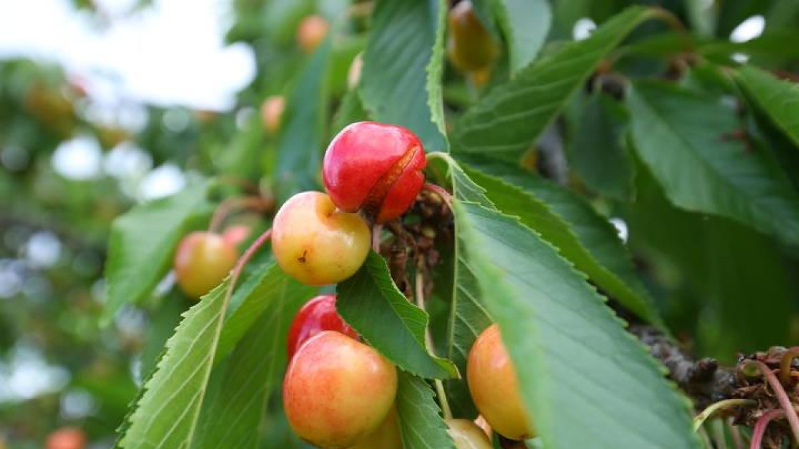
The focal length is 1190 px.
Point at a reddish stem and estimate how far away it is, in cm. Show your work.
Position in the image: (245, 261)
Opposite edges: (224, 300), (267, 229)
Apparent size = √((267 − 224)² + (300 − 229)²) = 83 px
Physical size ≈ 1.9 cm
Depth = focal length × physical size ÷ apparent size = 1190 × 1.9 ÷ 83 = 27.2 cm
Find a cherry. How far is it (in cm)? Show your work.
Position in the image: (497, 386)
Opposite edges: (480, 334), (515, 438)
Apparent size = √((515 − 480)² + (438 − 334)²) = 110 px
Physical size ≈ 2.1 cm
Depth = focal length × physical size ÷ apparent size = 1190 × 2.1 ÷ 110 = 22.7 cm
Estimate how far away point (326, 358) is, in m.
0.237
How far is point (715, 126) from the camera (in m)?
0.341
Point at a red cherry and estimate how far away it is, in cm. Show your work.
Position in the image: (374, 169)
Opposite edges: (322, 166), (423, 173)
Apparent size = √((423 − 322)² + (173 − 166)²) = 101 px
Physical size ≈ 2.1 cm
Depth = focal length × physical size ÷ apparent size = 1190 × 2.1 ÷ 101 = 24.7 cm
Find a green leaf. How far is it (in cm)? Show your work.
Position in the image: (566, 342)
Opposite edges: (453, 165), (664, 448)
Apparent size = √((664 − 453)² + (448 − 165)²) = 353 px
Physical size ≈ 6.1 cm
Depth = focal length × physical size ÷ apparent size = 1190 × 6.1 ÷ 353 = 20.6 cm
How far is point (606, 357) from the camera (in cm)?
20.9
